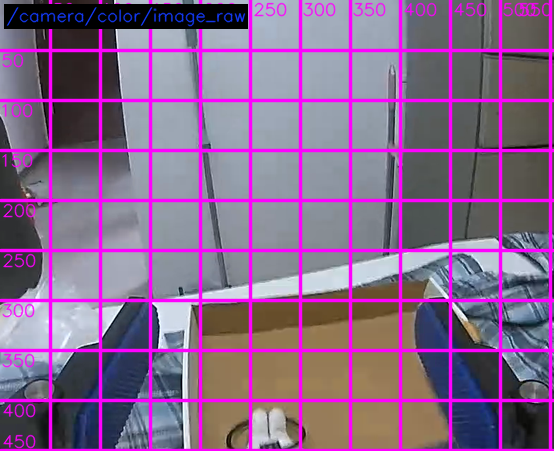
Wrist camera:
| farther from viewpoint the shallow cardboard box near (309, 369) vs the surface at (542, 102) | surface at (542, 102) |
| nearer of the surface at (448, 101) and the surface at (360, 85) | surface at (448, 101) |
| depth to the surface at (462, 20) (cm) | 99.1 |
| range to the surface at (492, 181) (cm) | 106.8 |
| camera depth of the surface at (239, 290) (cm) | 49.9 |
